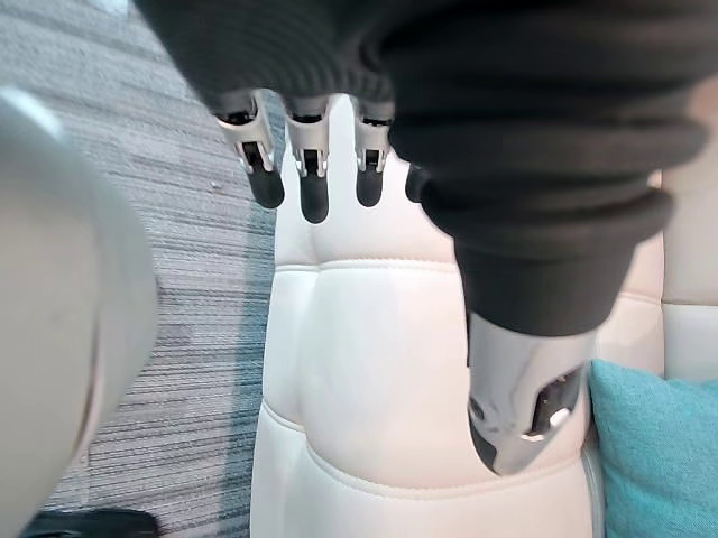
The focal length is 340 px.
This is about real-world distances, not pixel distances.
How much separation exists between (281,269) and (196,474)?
36.7 cm

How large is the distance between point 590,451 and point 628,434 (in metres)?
0.043

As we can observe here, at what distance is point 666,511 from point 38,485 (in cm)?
51.7

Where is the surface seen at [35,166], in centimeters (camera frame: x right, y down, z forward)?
(-14.4, -4.8, 14.7)

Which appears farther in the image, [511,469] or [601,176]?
[511,469]

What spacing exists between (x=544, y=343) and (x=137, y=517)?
0.671 m

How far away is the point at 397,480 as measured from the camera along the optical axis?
0.956 ft

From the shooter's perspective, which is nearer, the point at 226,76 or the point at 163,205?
the point at 226,76

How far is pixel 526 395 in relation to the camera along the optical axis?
76 millimetres

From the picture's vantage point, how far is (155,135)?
53.7cm

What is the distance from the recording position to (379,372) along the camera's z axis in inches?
11.99

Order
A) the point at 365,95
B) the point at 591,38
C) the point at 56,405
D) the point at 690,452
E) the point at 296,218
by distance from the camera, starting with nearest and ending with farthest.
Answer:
the point at 591,38 < the point at 365,95 < the point at 56,405 < the point at 690,452 < the point at 296,218

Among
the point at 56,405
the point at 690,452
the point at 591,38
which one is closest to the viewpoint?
the point at 591,38

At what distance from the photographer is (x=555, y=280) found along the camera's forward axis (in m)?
0.060

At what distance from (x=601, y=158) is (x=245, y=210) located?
0.611 metres

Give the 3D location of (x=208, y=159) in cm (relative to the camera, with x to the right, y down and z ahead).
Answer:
(-26.7, -19.8, 57.4)

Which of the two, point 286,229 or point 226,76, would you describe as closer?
point 226,76

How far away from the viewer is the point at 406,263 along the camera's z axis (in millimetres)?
305

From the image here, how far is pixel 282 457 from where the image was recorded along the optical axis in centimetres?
43.6

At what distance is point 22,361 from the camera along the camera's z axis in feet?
0.456

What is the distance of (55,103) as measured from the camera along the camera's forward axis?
1.565ft

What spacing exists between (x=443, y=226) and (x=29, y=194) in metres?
0.175

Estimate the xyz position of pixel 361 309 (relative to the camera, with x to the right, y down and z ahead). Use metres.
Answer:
(-0.005, 0.031, 0.325)
